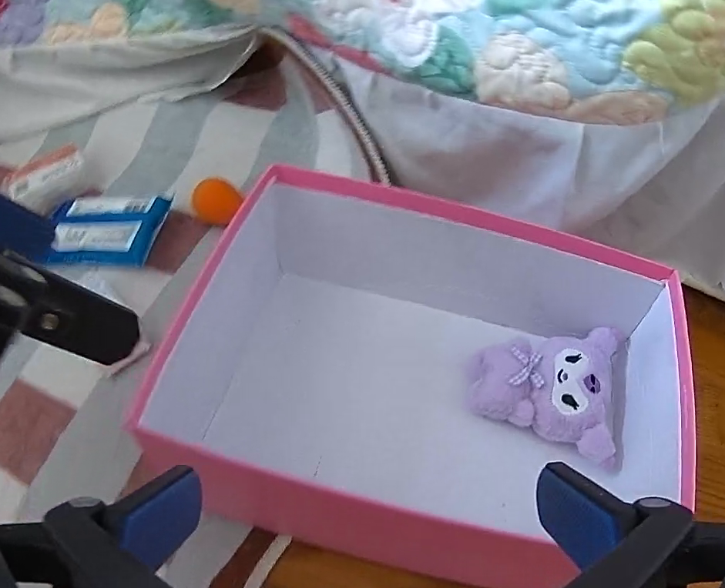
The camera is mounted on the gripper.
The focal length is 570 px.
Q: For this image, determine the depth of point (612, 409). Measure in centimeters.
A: 35.6 centimeters
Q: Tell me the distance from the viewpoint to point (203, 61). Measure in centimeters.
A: 53.3 centimeters
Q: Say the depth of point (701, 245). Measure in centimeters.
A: 41.1 centimeters
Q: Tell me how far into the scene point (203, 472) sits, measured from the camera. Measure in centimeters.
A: 26.5 centimeters
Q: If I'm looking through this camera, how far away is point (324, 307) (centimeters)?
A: 43.2 centimeters
